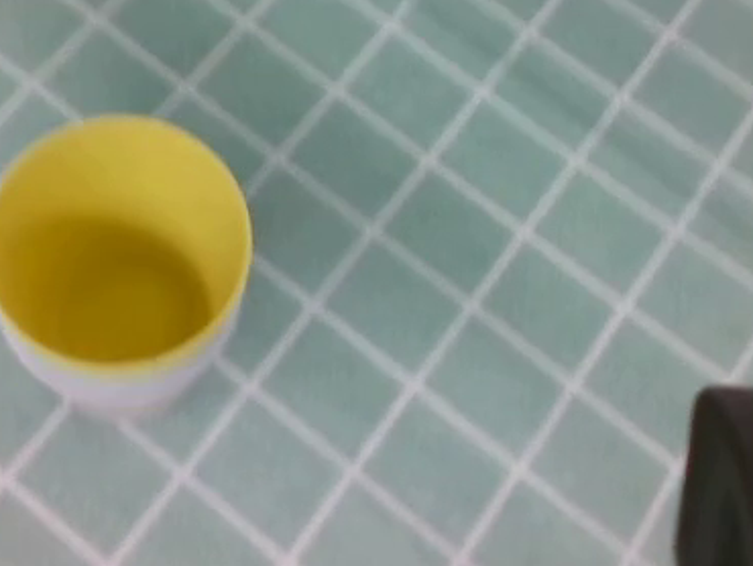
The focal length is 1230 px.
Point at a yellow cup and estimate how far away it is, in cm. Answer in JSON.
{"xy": [117, 224], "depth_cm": 44.5}
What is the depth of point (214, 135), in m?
0.496
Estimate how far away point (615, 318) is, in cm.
48.5
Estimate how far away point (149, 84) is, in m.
0.502
